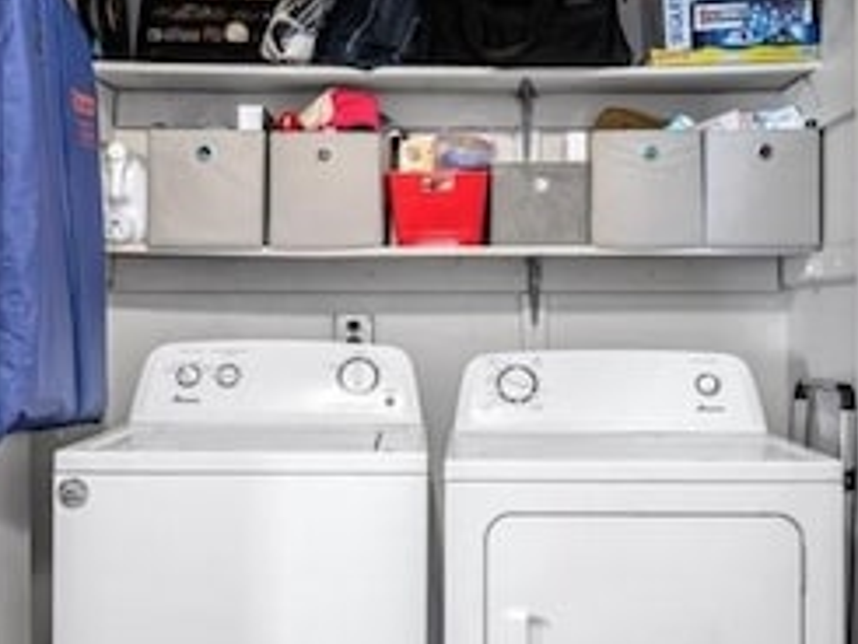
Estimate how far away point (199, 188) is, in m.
2.588
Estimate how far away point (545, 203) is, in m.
2.650
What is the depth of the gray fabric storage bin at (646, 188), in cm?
260.5
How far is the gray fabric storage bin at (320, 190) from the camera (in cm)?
260.4
